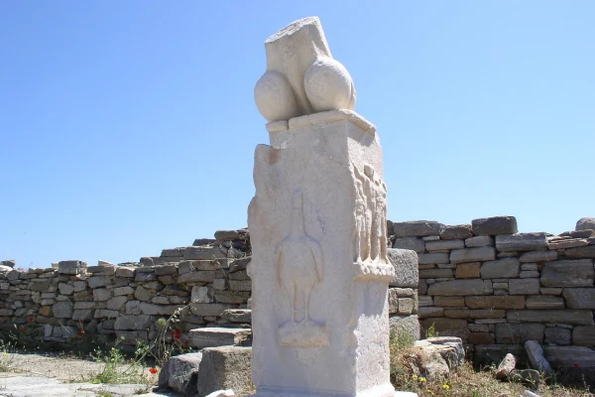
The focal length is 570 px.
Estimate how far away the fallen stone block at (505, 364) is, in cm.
612.9
